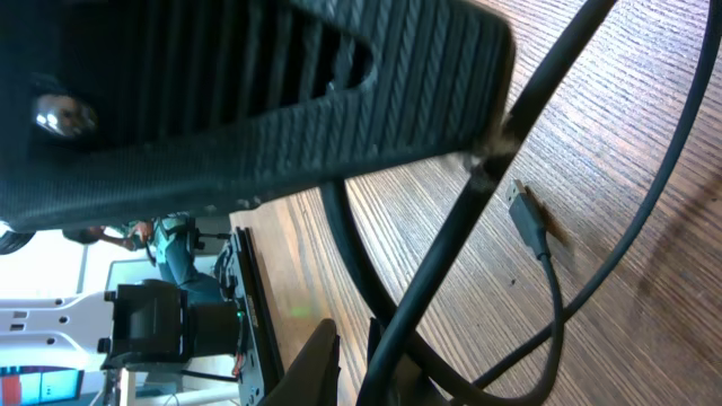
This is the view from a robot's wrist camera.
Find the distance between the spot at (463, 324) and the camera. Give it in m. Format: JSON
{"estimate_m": 0.221}

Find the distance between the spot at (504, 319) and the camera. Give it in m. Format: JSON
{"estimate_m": 0.200}

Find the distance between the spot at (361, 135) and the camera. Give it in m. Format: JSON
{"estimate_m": 0.046}

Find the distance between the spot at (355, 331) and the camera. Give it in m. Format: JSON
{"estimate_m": 0.304}

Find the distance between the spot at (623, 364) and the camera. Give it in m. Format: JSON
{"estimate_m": 0.154}

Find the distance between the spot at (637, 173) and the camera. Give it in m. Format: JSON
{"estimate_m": 0.159}

